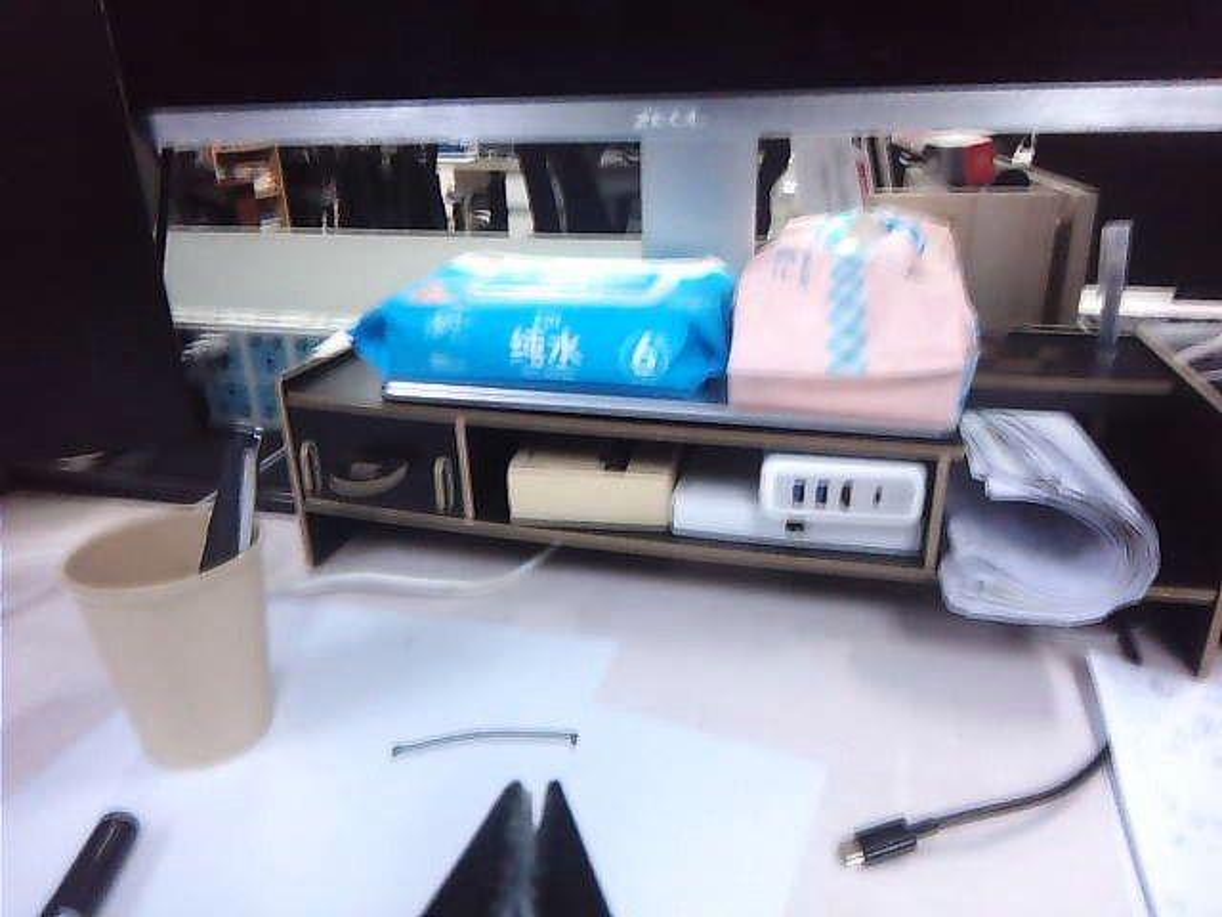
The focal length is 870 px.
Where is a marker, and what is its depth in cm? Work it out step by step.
Pixel: (86, 864)
Edges: (74, 857), (113, 882)
Size in pixels = sqrt((113 - 74)^2 + (882 - 857)^2) = 46 px
Real size ≈ 1.7 cm
Depth = focal length * real size / size in pixels = 870 * 1.7 / 46 = 32.2 cm
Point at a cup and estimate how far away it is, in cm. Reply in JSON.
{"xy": [176, 640], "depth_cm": 33.6}
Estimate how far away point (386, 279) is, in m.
0.695
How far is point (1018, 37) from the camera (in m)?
0.392
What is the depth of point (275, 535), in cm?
56.5
